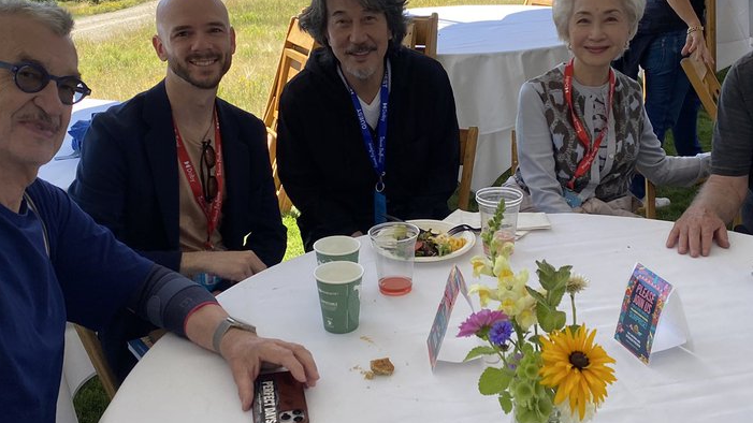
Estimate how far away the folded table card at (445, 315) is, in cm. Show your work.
Edges: (463, 274), (431, 368)
Physical span ≈ 17.4 cm
Span in the image = √((463 − 431)² + (368 − 274)²) = 99 px
Focal length ≈ 770 px
Distance from the camera = focal length × physical span ÷ span in the image = 770 × 17.4 ÷ 99 = 135.3 cm
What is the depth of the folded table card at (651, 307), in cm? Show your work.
Edges: (646, 267), (646, 363)
Physical span ≈ 17.5 cm
Span in the image = 363 − 267 = 96 px
Distance from the camera = focal length × physical span ÷ span in the image = 770 × 17.5 ÷ 96 = 140.4 cm
